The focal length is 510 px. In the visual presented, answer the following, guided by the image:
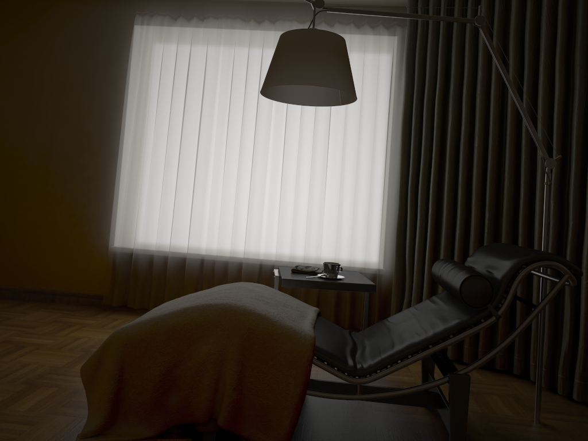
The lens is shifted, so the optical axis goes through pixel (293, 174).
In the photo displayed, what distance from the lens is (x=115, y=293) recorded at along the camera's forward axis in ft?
12.5

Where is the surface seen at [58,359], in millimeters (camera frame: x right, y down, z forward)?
(-1243, 974, 2680)

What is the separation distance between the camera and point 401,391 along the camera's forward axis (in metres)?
1.86

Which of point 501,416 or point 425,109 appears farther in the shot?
point 425,109

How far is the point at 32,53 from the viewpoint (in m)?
4.12

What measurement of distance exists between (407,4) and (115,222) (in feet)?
8.90

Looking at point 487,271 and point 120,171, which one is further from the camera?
point 120,171

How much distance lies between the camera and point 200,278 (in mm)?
3824

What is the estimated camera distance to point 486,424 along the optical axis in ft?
7.37

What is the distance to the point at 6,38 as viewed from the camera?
4.14m

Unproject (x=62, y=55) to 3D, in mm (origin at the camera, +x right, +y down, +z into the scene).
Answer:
(-1869, -959, 4090)

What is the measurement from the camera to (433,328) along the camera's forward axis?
1.93 metres

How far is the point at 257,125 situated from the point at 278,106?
0.69 ft

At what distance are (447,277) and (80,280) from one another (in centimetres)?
300

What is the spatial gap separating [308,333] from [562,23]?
225 centimetres

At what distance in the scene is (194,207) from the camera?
3805 millimetres

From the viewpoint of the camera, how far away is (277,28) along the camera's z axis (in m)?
3.86

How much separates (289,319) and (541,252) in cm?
99

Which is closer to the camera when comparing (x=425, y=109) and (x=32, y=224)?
(x=425, y=109)

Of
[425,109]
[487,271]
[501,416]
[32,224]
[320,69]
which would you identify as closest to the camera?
[487,271]

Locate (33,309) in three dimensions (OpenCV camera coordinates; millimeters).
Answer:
(-1901, 985, 3702)

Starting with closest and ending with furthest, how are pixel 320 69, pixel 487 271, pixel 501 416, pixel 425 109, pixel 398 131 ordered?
1. pixel 487 271
2. pixel 320 69
3. pixel 501 416
4. pixel 425 109
5. pixel 398 131

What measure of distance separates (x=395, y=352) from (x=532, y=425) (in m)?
0.91
